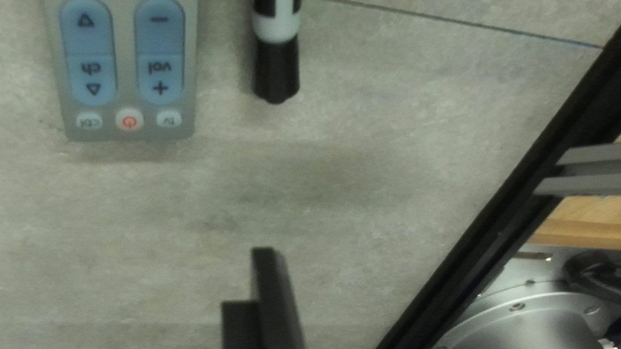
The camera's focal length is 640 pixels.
1. Can you tell how far the black cap at (276, 55) is from the camera (millimeters)? Use a full sentence.
The black cap at (276, 55) sits 221 mm from the camera.
2. will need to grip the black cap at (276, 55), how wide is it
(in millimeters) Use a full sentence.
The breadth of the black cap at (276, 55) is about 16 mm.
3. Along its longest axis, how long is the black cap at (276, 55) (millimeters)? Use a full sentence.
A ruler laid along the black cap at (276, 55) would read about 22 mm.
